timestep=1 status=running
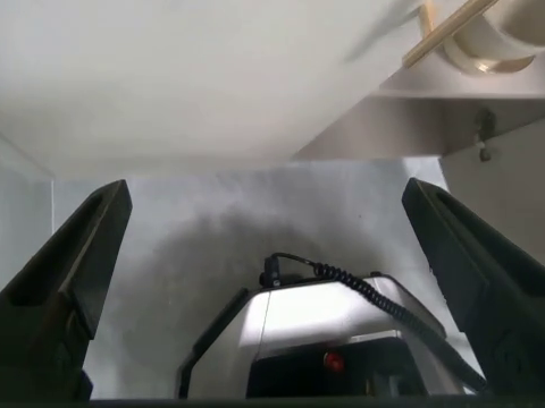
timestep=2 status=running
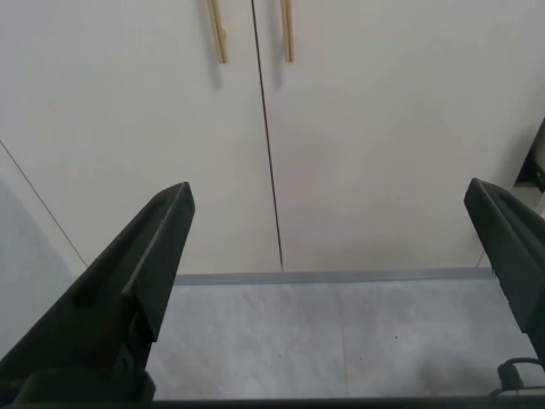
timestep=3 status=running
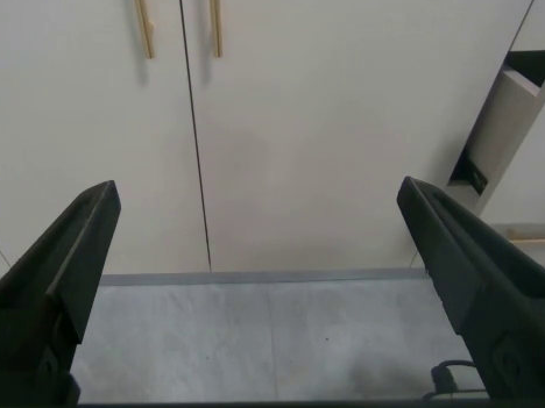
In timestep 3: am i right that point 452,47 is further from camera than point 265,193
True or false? false
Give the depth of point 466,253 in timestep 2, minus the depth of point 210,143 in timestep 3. 14.5 centimetres
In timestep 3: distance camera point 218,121 ~51.1 centimetres
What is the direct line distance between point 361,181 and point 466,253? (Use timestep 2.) ~28.3 centimetres
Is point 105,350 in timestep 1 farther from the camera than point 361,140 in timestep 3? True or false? true
